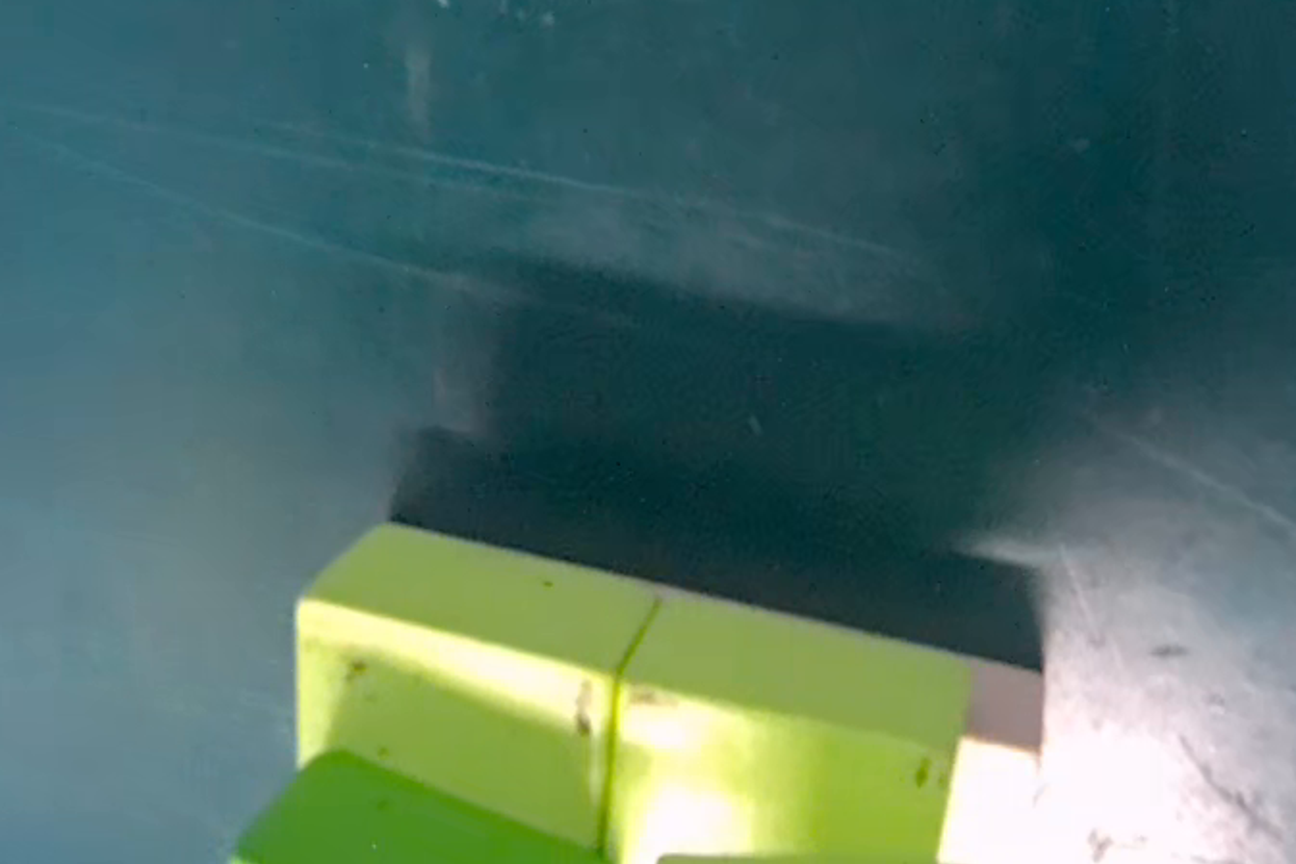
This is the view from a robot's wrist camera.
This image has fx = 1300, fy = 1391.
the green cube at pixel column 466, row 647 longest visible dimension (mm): 30
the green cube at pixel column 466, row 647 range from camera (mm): 113
